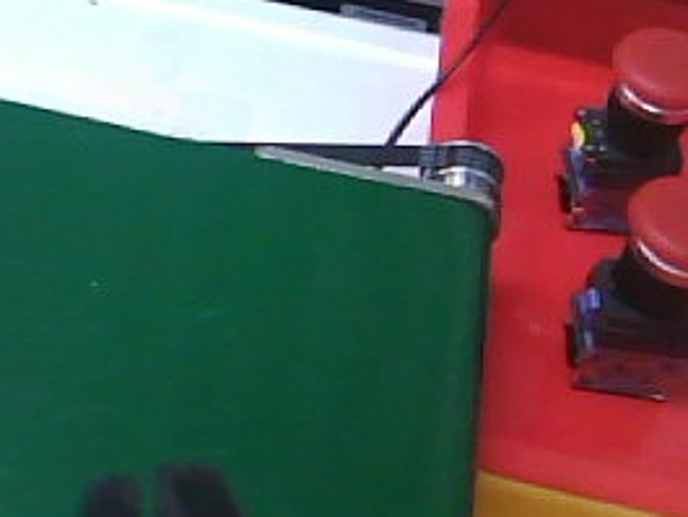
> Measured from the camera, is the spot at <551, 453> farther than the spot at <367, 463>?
Yes
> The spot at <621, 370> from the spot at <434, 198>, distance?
9.2 cm
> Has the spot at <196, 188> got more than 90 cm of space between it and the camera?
No
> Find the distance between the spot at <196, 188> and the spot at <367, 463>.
10.2 cm
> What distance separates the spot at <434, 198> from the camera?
40.5 cm
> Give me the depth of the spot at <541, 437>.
43.7 cm
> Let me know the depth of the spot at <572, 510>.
39.4 cm
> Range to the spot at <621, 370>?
44.3 cm
